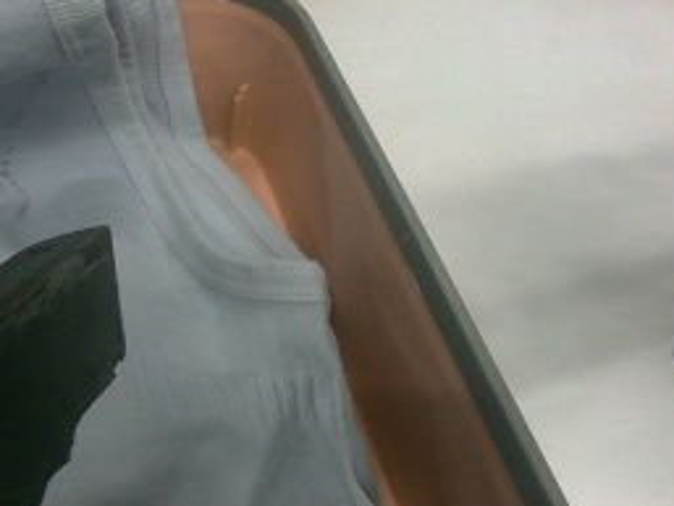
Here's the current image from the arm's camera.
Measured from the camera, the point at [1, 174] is 0.200 m away.
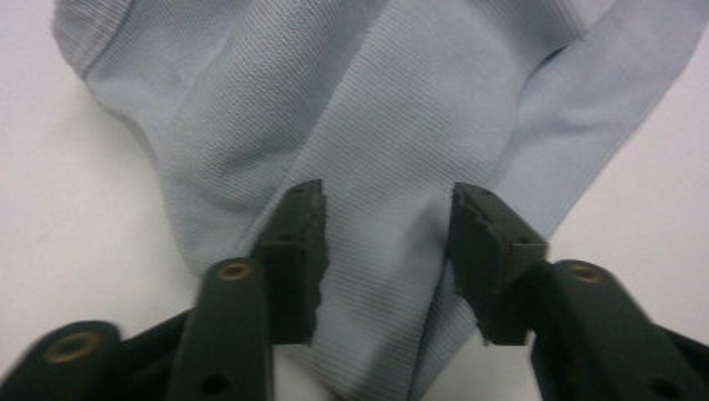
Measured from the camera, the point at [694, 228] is 0.118 m away.
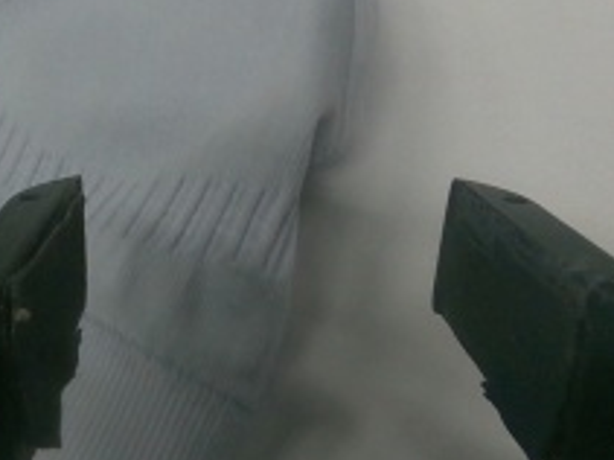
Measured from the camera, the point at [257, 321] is 0.141 m away.
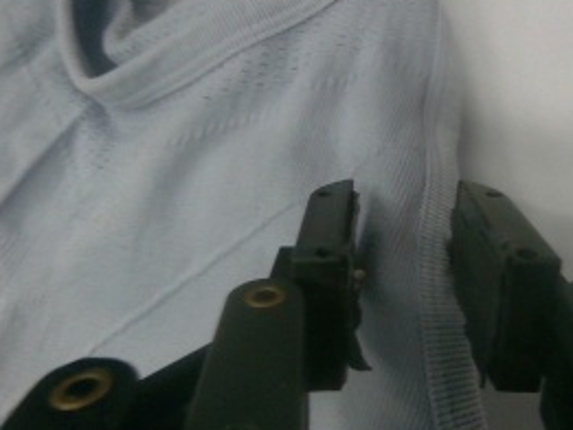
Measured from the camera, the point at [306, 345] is 0.070 m away.
